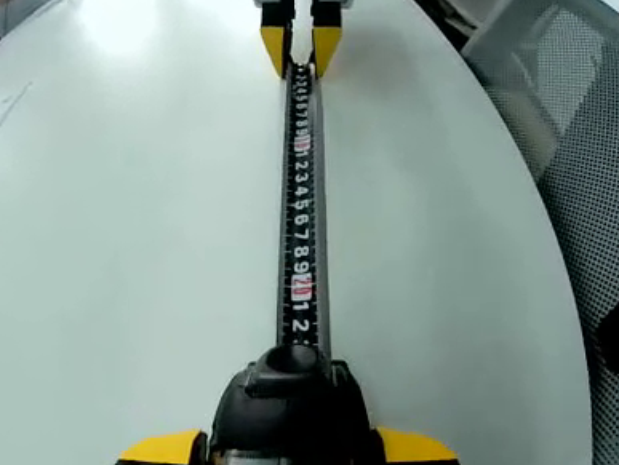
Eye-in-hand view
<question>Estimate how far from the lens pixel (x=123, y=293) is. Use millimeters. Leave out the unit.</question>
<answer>171</answer>
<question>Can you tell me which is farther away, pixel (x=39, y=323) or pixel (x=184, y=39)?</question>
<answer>pixel (x=184, y=39)</answer>
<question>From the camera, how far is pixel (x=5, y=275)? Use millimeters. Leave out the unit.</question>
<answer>176</answer>
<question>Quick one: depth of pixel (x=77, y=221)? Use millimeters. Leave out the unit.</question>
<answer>199</answer>
